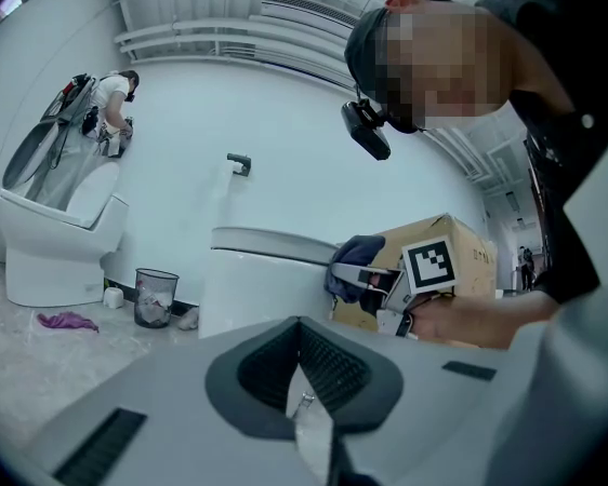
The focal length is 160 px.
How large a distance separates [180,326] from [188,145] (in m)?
1.225

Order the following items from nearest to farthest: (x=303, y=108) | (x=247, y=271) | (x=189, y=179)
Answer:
(x=247, y=271), (x=189, y=179), (x=303, y=108)

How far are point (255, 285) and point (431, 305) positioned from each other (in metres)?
0.257

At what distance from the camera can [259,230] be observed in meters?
0.260

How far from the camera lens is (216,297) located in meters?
0.265

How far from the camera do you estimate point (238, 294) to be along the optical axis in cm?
25.5

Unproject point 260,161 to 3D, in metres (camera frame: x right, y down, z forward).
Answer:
(-0.319, -0.604, 1.098)

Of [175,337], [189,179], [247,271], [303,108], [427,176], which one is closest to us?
[247,271]

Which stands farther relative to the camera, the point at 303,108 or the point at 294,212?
the point at 303,108

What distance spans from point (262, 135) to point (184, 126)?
0.653 meters

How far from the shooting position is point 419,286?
0.185 m

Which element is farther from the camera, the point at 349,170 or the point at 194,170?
the point at 349,170

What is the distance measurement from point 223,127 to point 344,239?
4.279 ft

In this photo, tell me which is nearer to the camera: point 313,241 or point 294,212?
point 313,241

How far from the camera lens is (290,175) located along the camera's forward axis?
1.156 meters

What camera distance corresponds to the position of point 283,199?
1.117 m

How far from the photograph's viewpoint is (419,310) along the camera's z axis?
0.187m

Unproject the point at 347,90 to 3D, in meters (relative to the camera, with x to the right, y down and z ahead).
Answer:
(0.521, -1.727, 1.410)

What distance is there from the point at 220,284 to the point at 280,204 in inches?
35.65

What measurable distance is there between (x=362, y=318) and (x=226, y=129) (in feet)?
5.178

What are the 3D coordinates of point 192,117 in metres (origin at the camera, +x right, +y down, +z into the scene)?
(-0.914, -1.045, 0.966)

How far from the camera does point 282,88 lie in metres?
1.268

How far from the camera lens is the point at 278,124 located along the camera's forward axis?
3.896 ft
